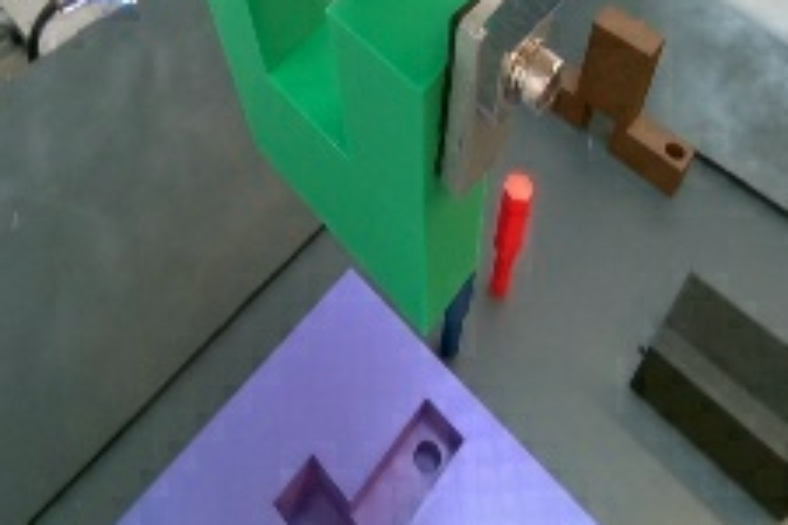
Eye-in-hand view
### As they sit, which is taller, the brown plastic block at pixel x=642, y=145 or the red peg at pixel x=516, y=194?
the red peg

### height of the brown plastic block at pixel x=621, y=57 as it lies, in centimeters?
10.0 centimetres

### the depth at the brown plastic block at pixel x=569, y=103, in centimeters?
58.9 centimetres

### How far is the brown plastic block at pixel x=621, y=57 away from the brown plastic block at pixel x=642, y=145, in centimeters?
7.2 centimetres

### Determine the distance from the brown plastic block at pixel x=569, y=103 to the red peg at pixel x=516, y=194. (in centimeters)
21.8 centimetres

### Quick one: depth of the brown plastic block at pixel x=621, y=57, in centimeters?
51.9 centimetres

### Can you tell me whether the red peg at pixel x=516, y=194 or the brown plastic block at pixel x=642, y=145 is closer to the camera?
the red peg

